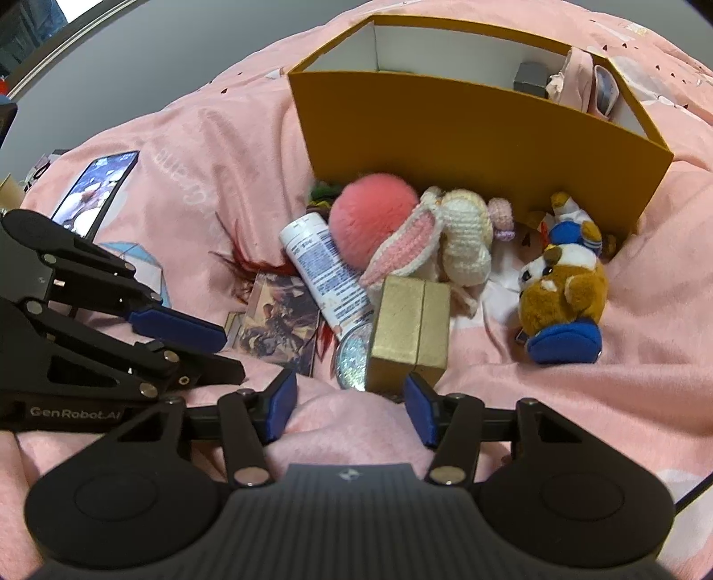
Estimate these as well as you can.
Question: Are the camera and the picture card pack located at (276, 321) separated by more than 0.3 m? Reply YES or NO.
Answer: NO

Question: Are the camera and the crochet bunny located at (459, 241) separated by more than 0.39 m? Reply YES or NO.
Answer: NO

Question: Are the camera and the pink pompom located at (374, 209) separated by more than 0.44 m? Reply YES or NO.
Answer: NO

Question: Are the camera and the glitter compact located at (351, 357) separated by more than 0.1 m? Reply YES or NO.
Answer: YES

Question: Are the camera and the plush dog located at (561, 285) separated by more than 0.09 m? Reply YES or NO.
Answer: YES

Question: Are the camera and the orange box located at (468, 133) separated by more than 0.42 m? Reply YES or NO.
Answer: NO

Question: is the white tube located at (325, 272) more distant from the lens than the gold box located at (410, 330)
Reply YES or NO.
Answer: YES

